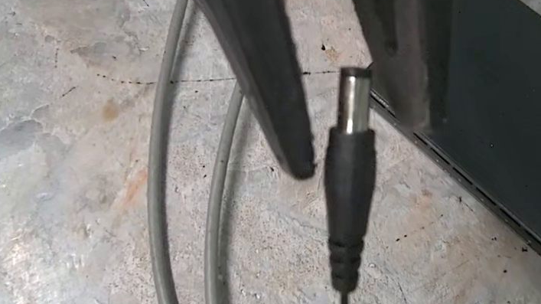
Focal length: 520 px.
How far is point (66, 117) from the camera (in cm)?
27.4
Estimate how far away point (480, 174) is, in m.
0.250
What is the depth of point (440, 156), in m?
0.258
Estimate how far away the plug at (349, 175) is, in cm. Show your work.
Real size ≈ 3.4 cm
Edge pixels: (349, 67), (349, 292)
Size in pixels = 292 − 67 = 225 px
Distance = focal length × real size / size in pixels = 520 × 3.4 / 225 = 7.9 cm
